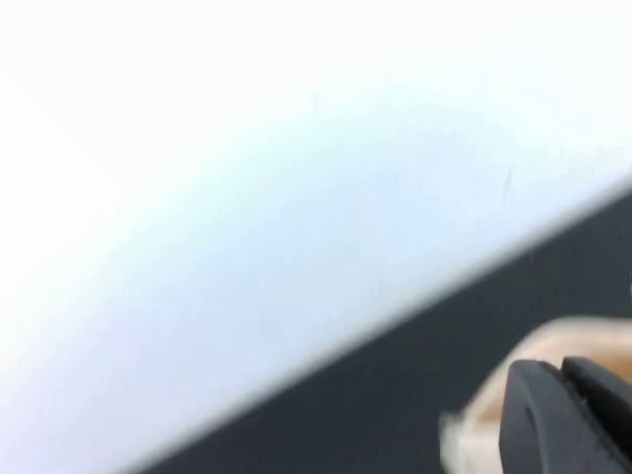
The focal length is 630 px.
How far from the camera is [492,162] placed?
2.241 feet

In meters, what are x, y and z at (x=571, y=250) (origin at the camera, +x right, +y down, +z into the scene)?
(0.281, 0.015, 0.709)

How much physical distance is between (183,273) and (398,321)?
0.237 m

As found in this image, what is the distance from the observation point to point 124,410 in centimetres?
59.9

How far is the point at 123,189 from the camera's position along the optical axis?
1.672 ft

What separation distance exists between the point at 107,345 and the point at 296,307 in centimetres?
18.5

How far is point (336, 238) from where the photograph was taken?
0.631 meters

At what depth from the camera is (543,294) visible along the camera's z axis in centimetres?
67.2

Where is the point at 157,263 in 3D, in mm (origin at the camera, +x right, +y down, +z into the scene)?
(-138, 23, 551)

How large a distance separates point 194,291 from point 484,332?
0.958 feet

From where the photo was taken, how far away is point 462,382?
1.987 ft

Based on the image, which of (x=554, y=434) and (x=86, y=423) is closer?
(x=554, y=434)

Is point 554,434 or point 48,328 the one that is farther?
point 48,328

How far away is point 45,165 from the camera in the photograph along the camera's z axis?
1.560ft

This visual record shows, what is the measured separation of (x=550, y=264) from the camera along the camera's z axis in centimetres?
69.8

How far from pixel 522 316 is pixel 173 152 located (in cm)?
38.4

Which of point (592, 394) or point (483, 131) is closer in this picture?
point (592, 394)

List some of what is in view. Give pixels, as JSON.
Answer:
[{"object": "pouch", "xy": [476, 427]}]
